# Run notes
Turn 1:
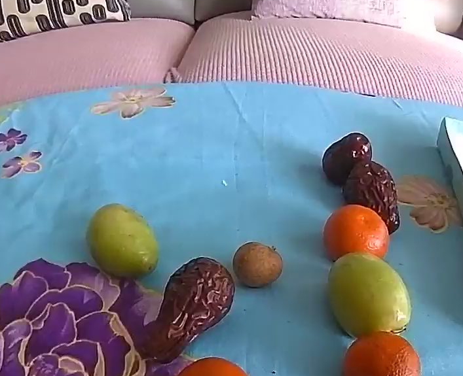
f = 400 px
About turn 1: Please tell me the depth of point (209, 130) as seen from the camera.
36.1 cm
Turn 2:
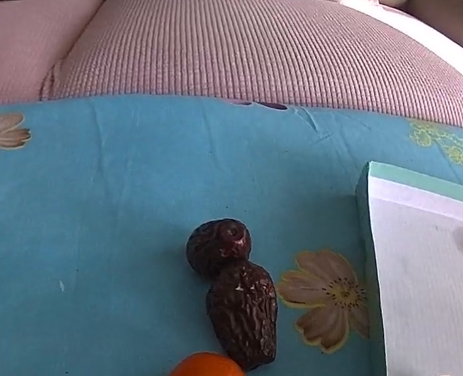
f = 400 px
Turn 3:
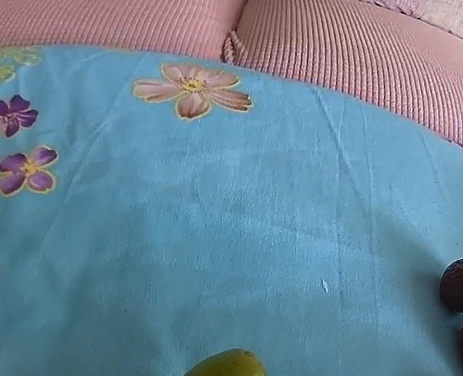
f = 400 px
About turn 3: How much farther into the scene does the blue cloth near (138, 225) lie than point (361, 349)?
2.7 cm
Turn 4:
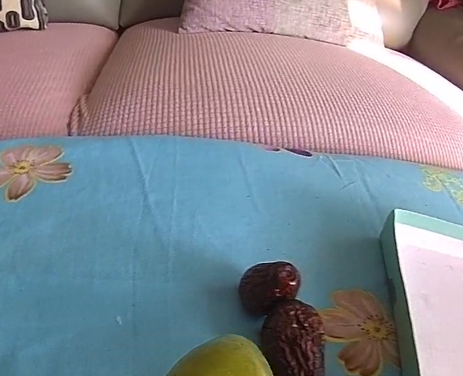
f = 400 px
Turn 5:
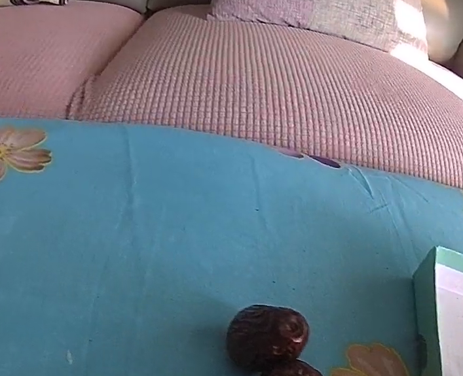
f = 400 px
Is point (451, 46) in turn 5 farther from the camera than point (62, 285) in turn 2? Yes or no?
Yes
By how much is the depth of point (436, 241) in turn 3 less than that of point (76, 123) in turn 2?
8.3 cm
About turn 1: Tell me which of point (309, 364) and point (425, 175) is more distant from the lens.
Point (425, 175)
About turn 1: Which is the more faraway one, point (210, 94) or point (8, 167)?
Point (210, 94)
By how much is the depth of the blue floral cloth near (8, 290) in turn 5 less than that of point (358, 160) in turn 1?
9.6 cm
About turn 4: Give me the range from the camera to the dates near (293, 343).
20.4 cm
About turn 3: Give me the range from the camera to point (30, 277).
16.9 cm
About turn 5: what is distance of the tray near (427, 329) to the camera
19.2 cm
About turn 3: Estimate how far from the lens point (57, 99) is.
26.9 cm
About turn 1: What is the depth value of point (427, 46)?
64.6 cm
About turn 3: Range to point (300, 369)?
16.4 cm
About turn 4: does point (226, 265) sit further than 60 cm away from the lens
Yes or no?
No
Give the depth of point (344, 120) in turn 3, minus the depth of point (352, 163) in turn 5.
-7.0 cm
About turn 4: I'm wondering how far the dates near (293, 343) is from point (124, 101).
37.0 cm
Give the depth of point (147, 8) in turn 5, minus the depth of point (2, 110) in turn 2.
47.6 cm
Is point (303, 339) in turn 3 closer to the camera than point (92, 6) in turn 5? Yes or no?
Yes
